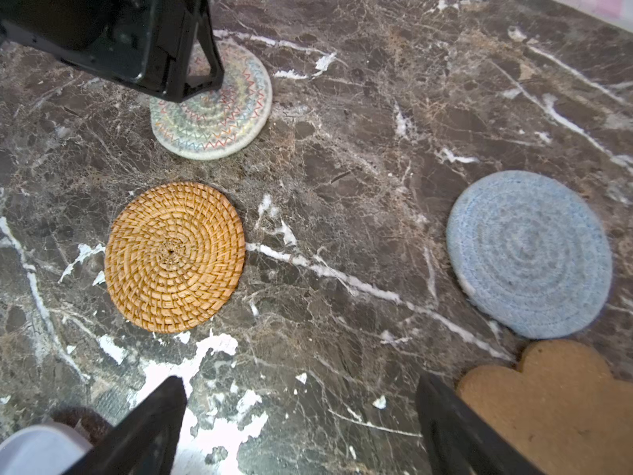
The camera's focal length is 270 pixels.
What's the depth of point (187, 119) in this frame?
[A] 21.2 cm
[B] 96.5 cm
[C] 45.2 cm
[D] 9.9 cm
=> [A] 21.2 cm
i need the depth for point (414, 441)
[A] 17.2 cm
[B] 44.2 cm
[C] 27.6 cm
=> [A] 17.2 cm
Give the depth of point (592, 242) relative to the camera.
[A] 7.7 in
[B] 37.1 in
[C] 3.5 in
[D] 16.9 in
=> [A] 7.7 in
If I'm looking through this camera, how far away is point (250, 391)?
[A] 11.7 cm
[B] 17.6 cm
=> [B] 17.6 cm
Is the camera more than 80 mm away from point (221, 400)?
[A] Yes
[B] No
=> [A] Yes
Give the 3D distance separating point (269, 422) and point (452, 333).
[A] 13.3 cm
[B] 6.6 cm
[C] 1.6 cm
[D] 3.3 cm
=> [A] 13.3 cm
